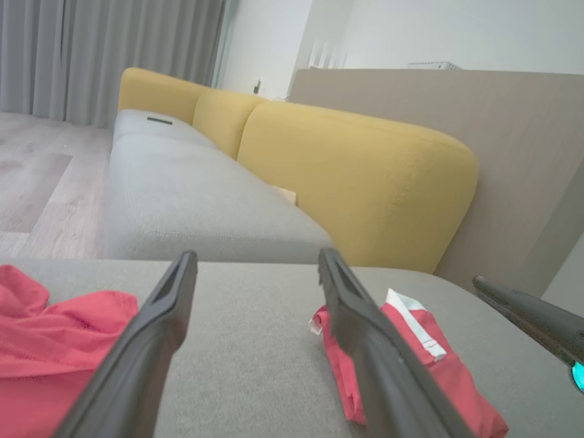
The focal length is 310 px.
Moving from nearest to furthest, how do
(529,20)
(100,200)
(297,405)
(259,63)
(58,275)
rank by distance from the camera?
(297,405)
(58,275)
(529,20)
(100,200)
(259,63)

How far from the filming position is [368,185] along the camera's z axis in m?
0.865

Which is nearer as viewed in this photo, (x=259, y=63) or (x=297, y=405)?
(x=297, y=405)

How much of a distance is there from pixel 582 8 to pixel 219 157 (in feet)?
4.228

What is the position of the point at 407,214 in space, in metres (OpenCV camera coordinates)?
(0.290, -0.011, 0.821)

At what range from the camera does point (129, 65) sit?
303.5 cm

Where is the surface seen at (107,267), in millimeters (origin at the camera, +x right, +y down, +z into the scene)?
(-237, 62, 370)

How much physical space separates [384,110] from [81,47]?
308.7 cm

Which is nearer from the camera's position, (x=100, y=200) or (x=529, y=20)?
(x=529, y=20)

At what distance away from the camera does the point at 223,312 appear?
1.162 ft

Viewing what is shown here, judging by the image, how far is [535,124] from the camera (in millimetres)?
830

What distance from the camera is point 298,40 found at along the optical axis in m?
1.878

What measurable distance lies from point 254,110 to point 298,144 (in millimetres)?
574

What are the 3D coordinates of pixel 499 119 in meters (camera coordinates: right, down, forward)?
(0.563, -0.270, 0.903)

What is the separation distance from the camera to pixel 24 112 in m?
2.716

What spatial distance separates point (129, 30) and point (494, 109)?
11.015 ft

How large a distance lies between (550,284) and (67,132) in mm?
3244

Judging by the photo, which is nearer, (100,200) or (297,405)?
(297,405)

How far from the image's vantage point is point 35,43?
259.3cm

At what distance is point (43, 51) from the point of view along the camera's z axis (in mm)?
2624

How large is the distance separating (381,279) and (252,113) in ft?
4.190

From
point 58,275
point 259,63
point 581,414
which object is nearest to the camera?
point 58,275

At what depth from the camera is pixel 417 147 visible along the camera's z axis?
80.1 centimetres
